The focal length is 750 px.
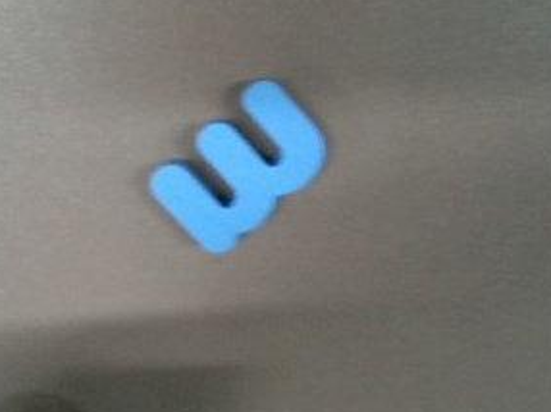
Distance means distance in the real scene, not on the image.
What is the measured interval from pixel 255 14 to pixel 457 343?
0.305 ft

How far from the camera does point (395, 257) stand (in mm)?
183

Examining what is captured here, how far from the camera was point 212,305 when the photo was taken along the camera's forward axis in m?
0.182

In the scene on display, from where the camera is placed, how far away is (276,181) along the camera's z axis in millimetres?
169

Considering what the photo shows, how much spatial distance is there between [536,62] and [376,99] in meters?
0.036

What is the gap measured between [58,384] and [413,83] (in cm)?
11.2

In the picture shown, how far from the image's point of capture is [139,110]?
6.67 inches

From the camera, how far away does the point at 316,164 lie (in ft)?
0.553

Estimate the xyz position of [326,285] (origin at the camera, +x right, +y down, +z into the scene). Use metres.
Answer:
(0.012, 0.019, 0.183)

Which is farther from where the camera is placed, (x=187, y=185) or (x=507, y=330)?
(x=507, y=330)

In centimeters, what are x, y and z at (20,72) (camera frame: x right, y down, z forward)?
(-5.9, -3.1, 16.5)

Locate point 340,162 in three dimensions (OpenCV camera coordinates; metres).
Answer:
(0.014, -0.010, 0.176)

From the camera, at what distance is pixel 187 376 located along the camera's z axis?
0.609 ft

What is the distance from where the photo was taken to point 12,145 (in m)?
0.169

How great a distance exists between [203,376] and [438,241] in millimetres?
66

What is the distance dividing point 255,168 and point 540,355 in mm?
85

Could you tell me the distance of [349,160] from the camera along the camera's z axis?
176 mm

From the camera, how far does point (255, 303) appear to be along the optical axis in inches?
7.18

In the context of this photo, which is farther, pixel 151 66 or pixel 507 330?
pixel 507 330

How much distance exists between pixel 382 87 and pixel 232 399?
0.084 m
